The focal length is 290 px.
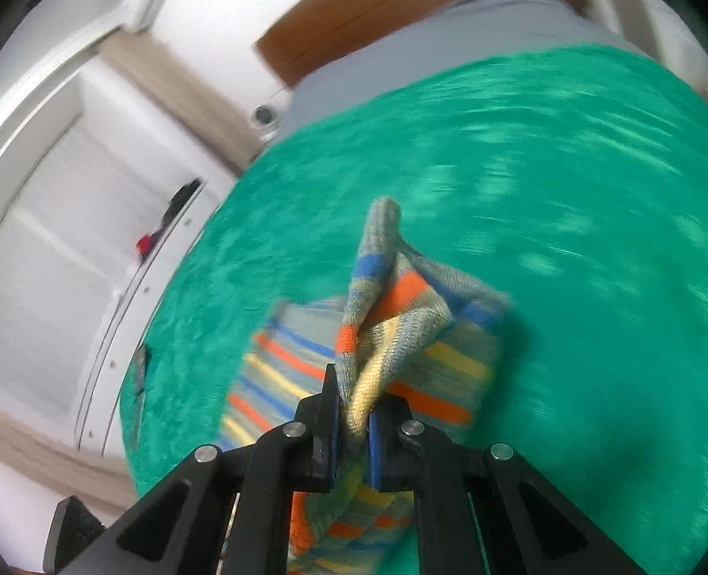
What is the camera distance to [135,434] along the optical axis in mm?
488

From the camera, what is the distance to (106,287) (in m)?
1.924

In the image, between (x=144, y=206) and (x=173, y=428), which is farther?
(x=144, y=206)

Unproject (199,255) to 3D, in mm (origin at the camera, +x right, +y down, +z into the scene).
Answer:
(-479, -104, 809)

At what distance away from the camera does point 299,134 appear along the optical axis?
96.5 centimetres

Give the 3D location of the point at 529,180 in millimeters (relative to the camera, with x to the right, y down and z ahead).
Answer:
(182, -112, 247)

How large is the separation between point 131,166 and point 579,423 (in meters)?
3.176

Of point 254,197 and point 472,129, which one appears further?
point 254,197

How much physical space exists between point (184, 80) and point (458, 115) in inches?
90.00

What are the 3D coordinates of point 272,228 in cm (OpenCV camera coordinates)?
(-16.2, -11.8, 55.6)

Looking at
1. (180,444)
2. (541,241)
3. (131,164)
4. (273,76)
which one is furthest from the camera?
(131,164)

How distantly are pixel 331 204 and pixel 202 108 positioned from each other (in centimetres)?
209.7

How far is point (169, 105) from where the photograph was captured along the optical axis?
1.540 meters

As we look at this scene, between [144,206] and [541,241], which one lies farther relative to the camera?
[144,206]

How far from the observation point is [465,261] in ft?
0.807

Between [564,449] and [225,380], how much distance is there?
39.7cm

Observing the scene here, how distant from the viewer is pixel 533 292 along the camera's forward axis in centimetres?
19.0

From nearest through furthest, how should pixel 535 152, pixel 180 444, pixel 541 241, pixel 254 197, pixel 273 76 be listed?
pixel 541 241
pixel 535 152
pixel 180 444
pixel 254 197
pixel 273 76

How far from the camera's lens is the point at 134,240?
6.913ft

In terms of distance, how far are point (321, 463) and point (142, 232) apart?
9.623 feet

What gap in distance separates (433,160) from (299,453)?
39.3cm

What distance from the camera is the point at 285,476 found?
6.0 cm

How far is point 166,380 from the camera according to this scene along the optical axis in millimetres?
502
